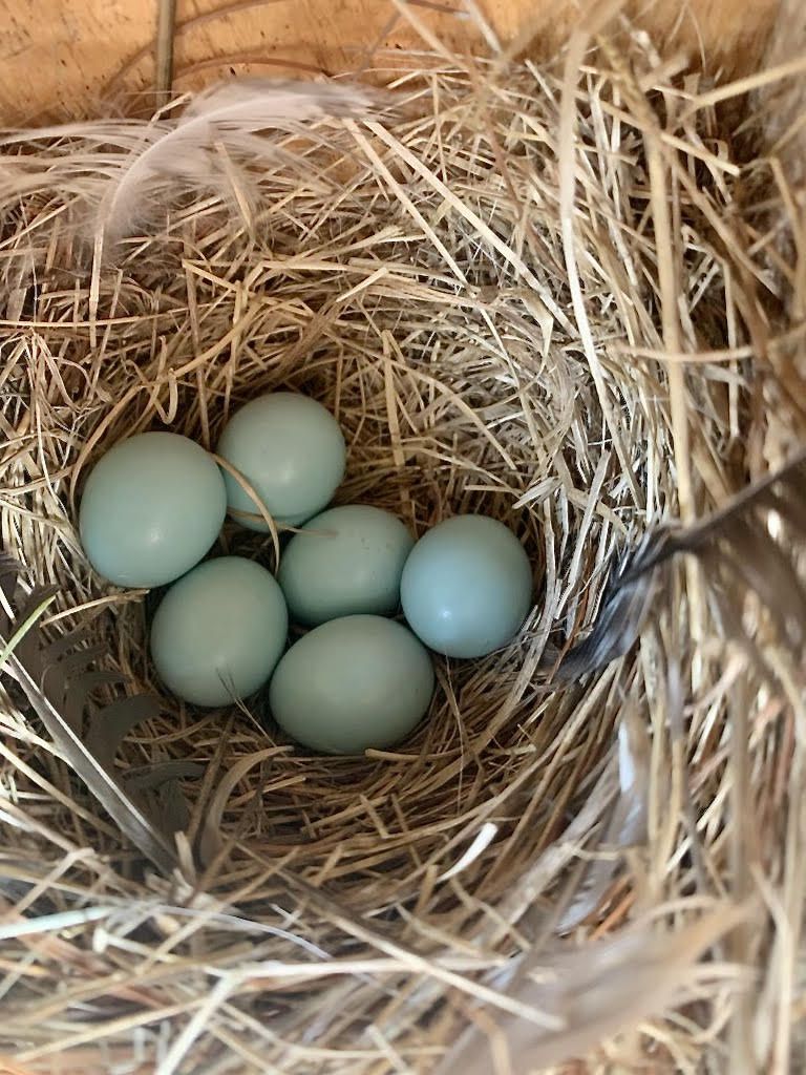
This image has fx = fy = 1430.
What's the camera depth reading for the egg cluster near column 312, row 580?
Along the camera's viewing axis, the egg cluster near column 312, row 580 is 182 millimeters out.
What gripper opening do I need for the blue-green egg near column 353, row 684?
For the blue-green egg near column 353, row 684, the width is 16 millimeters.
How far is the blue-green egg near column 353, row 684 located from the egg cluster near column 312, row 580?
Taking depth into account, the blue-green egg near column 353, row 684 and the egg cluster near column 312, row 580 are 17 millimeters apart.
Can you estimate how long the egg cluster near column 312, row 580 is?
Physically, the egg cluster near column 312, row 580 is about 53 millimeters in length.
